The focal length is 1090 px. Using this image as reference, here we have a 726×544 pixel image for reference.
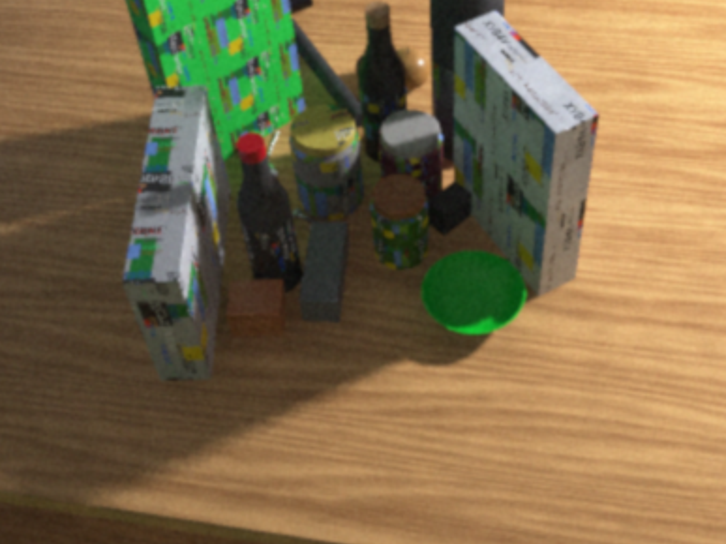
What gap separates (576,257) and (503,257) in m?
0.098

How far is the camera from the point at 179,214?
3.784 ft

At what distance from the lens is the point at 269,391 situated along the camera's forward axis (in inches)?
48.47

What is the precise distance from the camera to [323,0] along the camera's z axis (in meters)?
1.652

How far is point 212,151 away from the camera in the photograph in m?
1.308

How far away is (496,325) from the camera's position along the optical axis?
4.106ft

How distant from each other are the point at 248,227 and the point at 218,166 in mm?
152

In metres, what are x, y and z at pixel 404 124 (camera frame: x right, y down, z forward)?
(0.050, -0.179, 1.320)

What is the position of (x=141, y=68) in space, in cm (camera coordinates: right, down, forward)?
(-32.3, -29.7, 158.4)

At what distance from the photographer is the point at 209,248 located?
126.2 centimetres

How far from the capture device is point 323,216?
136.9 centimetres

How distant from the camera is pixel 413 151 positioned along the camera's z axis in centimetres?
129.4

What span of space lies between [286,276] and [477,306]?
0.752 feet
